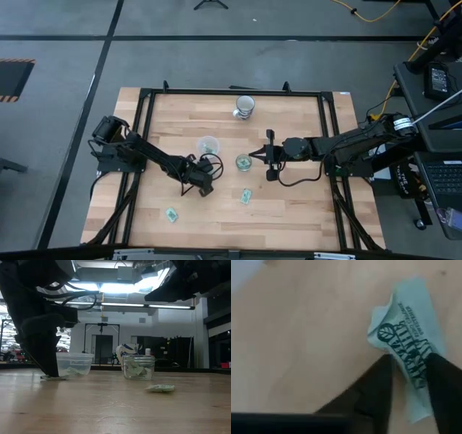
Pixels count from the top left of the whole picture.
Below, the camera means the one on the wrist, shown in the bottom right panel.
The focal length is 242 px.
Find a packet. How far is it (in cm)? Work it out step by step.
Pixel: (409, 354)
Edges: (391, 294), (430, 415)
Apparent span = √((430 − 391)² + (415 − 294)²) = 127 px
True span ≈ 5.2 cm
Distance from the camera = focal length × true span ÷ apparent span = 242 × 5.2 ÷ 127 = 9.9 cm
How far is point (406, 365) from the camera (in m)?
0.098
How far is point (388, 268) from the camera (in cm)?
10.5
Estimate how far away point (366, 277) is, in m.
0.105
